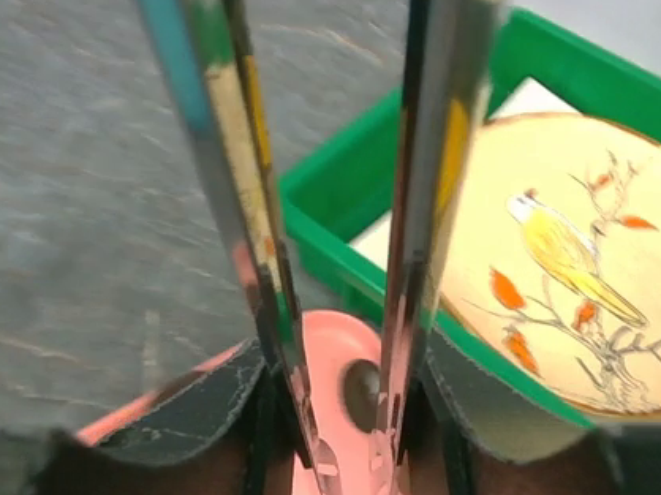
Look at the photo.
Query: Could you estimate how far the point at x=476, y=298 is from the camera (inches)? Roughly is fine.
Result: 13 inches
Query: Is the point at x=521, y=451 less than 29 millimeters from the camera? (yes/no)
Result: No
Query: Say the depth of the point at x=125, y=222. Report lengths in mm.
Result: 385 millimeters
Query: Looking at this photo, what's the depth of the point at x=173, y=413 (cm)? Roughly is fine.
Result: 9 centimeters
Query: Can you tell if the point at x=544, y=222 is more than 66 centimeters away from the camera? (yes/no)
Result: No
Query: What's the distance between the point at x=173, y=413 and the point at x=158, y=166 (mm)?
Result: 346 millimeters
